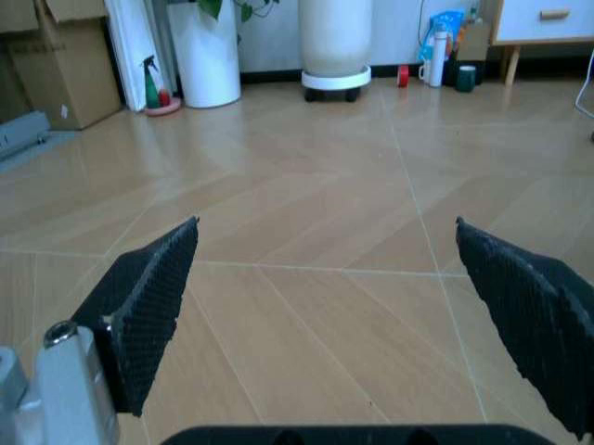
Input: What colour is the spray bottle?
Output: The spray bottle is green.
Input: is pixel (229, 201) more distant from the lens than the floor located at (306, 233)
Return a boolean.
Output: true
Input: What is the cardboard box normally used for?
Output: Storing or shipping things
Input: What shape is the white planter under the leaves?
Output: It is roughly cylindrical.
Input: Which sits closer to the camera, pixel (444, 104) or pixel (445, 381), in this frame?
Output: pixel (445, 381)
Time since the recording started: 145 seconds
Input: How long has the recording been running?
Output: 145 seconds
